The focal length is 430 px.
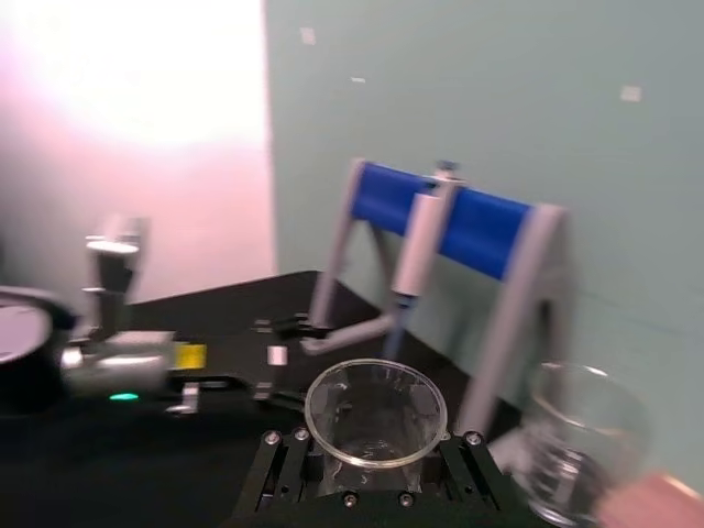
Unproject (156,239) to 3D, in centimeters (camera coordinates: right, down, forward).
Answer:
(-45.0, -5.9, 101.0)

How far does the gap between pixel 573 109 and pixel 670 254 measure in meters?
0.155

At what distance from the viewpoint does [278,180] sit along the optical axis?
1.056 meters

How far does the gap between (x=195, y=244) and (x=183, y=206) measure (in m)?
0.101

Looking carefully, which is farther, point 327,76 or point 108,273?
point 327,76

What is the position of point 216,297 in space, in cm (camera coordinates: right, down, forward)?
(-23.9, 6.0, 77.8)

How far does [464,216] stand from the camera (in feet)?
1.357

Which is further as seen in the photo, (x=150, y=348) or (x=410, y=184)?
(x=410, y=184)

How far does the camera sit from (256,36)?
963mm

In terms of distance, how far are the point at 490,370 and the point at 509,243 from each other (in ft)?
0.363

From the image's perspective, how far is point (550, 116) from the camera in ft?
1.381

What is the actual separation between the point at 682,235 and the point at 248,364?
0.375 m

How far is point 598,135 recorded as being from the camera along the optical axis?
1.265 ft

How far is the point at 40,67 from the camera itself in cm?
80.0

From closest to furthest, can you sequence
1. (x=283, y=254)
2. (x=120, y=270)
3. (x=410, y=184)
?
(x=120, y=270) → (x=410, y=184) → (x=283, y=254)

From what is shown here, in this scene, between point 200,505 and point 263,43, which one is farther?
point 263,43

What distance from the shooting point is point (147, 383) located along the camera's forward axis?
1.169ft

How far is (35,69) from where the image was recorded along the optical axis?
0.798m

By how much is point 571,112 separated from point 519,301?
19.3cm

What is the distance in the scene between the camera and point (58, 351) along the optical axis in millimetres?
348

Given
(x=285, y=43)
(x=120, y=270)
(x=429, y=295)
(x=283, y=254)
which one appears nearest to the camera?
(x=120, y=270)

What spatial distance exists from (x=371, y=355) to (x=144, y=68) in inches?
29.24

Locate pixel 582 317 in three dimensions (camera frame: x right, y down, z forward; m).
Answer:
(0.234, 0.053, 0.431)
